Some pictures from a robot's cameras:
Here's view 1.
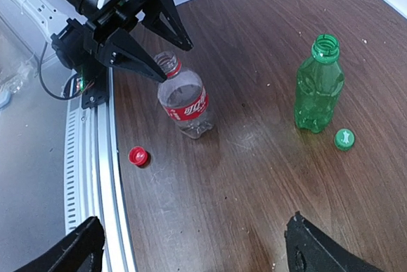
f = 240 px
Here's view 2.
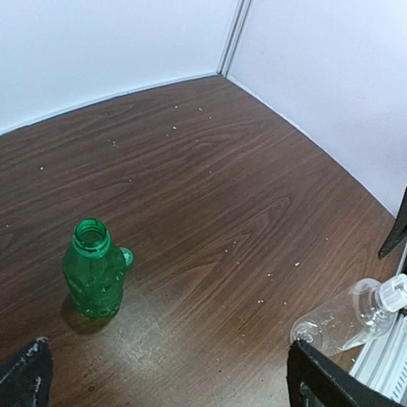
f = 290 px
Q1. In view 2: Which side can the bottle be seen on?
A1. right

